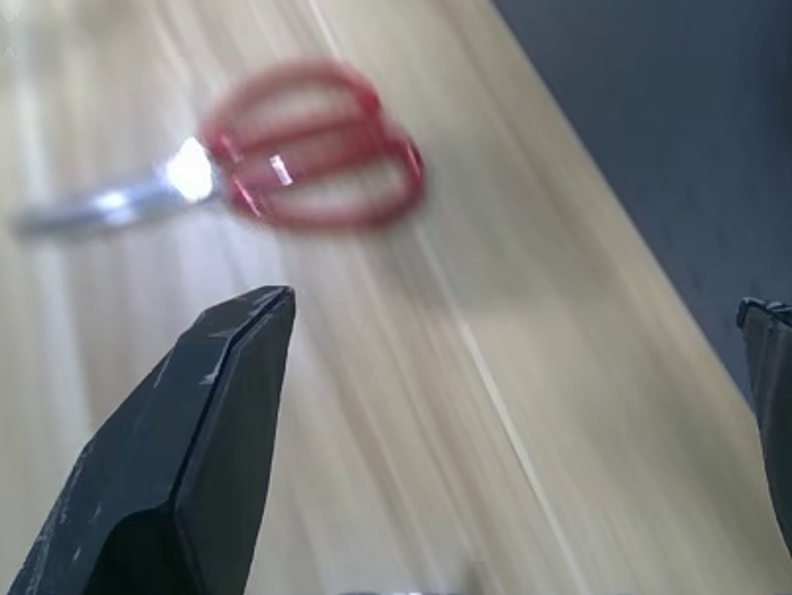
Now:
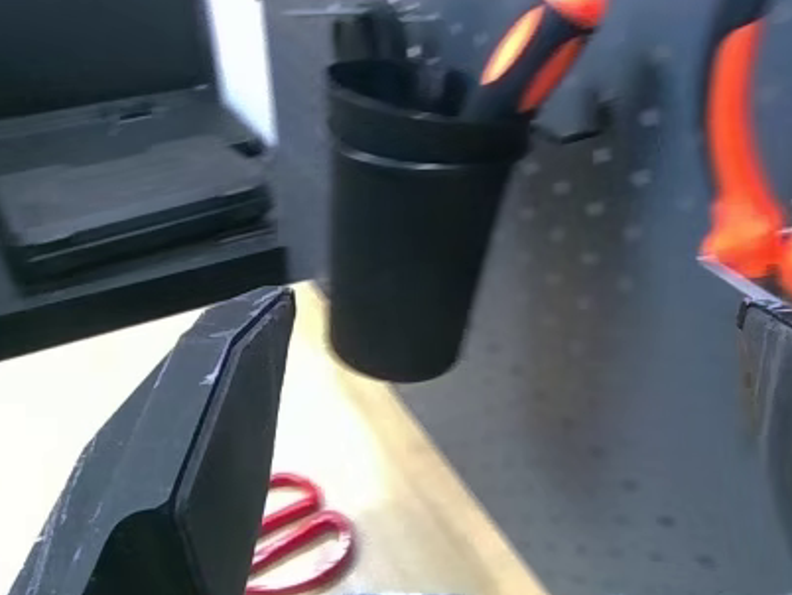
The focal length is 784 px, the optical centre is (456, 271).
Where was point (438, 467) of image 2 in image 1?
[540, 98]
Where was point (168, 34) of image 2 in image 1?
out of view
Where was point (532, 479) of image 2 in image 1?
[725, 124]
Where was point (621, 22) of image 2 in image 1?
out of view
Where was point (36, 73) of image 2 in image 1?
out of view
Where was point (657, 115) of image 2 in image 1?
out of view
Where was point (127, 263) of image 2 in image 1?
out of view
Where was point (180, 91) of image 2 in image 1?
out of view
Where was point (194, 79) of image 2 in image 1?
out of view
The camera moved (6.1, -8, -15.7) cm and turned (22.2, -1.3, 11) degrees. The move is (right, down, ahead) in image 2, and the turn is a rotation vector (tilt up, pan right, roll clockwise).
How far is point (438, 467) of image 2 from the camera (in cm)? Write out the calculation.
In image 1: (540, 98)
Lens distortion: small
Corrected for the turn = (540, 98) rotated by (-22.2, 1.3, -11) degrees = (552, 389)
Disparity in x = 552 - 438 = 114 px
Pixels from centre = 552 - 456 = 96 px
Depth = (focal length * move right - pixels from centre * move ahead) / disparity = (784 * 6.1 - 96 * (-15.7)) / 114 = (4782.4 - (-1507.2)) / 114 = 6289.6 / 114 = 55.2 cm
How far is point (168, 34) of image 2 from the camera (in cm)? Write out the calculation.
In image 1: out of view, so can't triangulate
Depth by eye ≈ 160.8 cm
